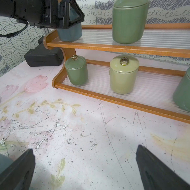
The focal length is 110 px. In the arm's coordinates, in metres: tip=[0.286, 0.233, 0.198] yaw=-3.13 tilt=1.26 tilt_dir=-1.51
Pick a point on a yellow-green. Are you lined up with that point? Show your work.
Yellow-green: at (123, 75)
Going straight down, the gripper lands at: (97, 185)
Offset right in the picture: about 0.091 m
Offset up in the picture: about 0.206 m
Picture right, in the arm's axes = (cos(yaw), sin(yaw)) = (cos(-3.13), sin(-3.13)) = (-1.000, -0.012)
Picture up, in the arm's axes = (-sin(yaw), cos(yaw)) = (0.012, -1.000)
Move = offset right * picture right + offset up * picture up = 0.091 * (-1.000, -0.012) + 0.206 * (0.012, -1.000) = (-0.089, -0.207) m
New position = tip + move = (0.286, 0.233) + (-0.089, -0.207) = (0.197, 0.026) m
Distance to move = sqrt((-0.089)^2 + (-0.207)^2) = 0.225 m
Lined up (within 0.02 m)? 0.225 >= 0.02, so no
